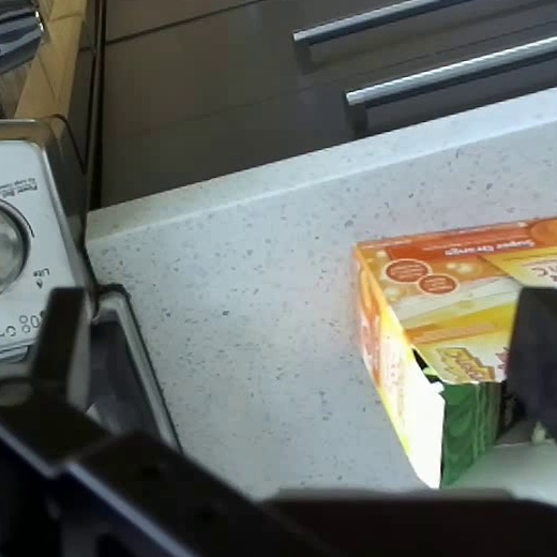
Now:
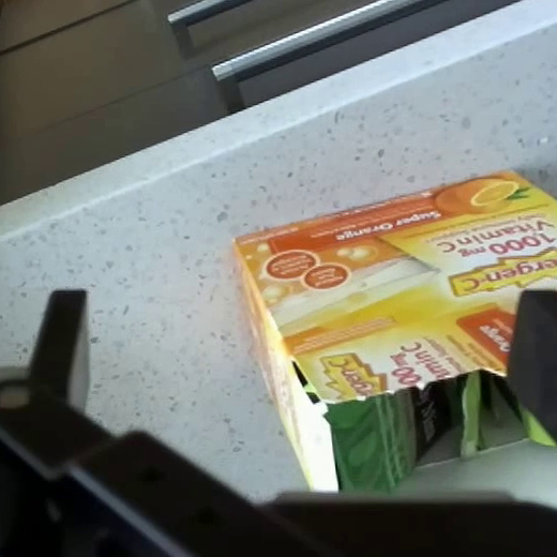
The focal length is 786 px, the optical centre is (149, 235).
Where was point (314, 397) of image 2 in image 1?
[433, 378]
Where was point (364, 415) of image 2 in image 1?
[467, 397]
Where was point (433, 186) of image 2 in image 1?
[528, 218]
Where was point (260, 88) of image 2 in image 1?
[385, 115]
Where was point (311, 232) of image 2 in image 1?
[422, 246]
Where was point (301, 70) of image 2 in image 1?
[422, 105]
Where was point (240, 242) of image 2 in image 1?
[361, 247]
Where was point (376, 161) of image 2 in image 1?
[483, 192]
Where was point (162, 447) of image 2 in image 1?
on the gripper
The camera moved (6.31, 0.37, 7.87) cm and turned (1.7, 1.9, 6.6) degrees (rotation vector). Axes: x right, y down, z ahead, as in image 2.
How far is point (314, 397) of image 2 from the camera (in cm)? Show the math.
Same point in image 1: (433, 378)
Lens distortion: small
With the camera's turn undone = (433, 378) rotated by (-1.7, -1.9, -6.6) degrees = (421, 368)
Shift in x = 421 - 314 = 107 px
Pixels from centre = 421 - 149 = 272 px
Depth = (focal length × move right - pixels from centre × move ahead) / shift = (786 × 6.31 - 272 × 7.87) / 107 = (4959.66 - 2140.64) / 107 = 2819.02 / 107 = 26.3 cm
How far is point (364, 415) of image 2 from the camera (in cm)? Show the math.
Same point in image 1: (467, 397)
Lens distortion: small
With the camera's turn undone = (467, 397) rotated by (-1.7, -1.9, -6.6) degrees = (456, 383)
Shift in x = 456 - 364 = 92 px
Pixels from centre = 456 - 149 = 307 px
Depth = (focal length × move right - pixels from centre × move ahead) / shift = (786 × 6.31 - 307 × 7.87) / 92 = (4959.66 - 2416.09) / 92 = 2543.57 / 92 = 27.6 cm
